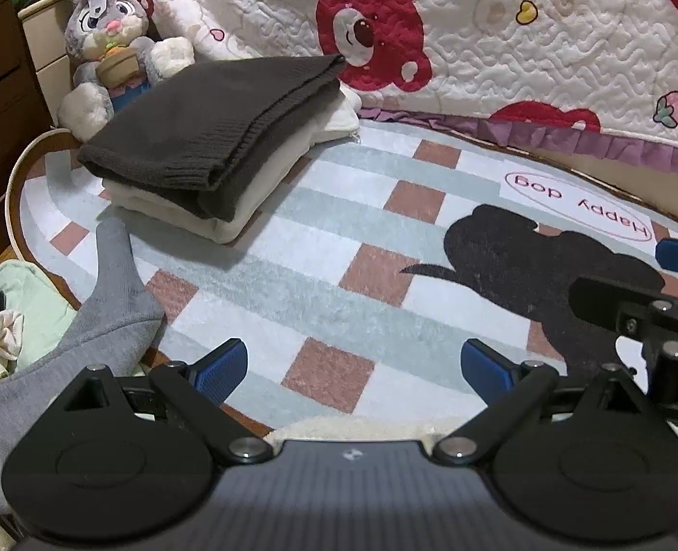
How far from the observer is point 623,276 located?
0.364 meters

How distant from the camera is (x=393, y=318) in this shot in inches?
13.71

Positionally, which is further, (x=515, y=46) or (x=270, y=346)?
(x=515, y=46)

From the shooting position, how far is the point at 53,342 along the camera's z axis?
299mm

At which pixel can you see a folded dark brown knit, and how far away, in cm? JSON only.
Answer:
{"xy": [212, 122], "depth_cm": 35.9}

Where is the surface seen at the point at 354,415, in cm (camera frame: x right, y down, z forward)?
(1.3, 11.8, 28.8)

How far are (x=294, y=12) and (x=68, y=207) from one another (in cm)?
53.1

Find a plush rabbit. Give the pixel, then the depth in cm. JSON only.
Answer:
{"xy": [107, 40], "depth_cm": 49.5}

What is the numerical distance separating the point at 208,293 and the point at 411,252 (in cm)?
22.9

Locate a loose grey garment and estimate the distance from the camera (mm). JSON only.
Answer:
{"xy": [59, 347], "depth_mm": 249}

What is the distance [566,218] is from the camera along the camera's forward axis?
435 millimetres

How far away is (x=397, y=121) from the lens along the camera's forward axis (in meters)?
0.591

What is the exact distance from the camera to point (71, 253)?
0.414 metres

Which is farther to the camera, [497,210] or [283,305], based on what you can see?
[497,210]

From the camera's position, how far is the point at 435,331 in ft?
1.107

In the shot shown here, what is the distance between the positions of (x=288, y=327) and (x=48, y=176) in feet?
1.718

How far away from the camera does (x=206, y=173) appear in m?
0.305

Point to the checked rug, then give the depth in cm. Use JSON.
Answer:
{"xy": [347, 232], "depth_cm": 42.3}

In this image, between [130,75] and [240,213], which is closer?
[240,213]

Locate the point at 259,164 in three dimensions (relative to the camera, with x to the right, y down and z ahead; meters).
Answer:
(-0.089, -0.122, 0.380)

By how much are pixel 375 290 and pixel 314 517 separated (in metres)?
0.326
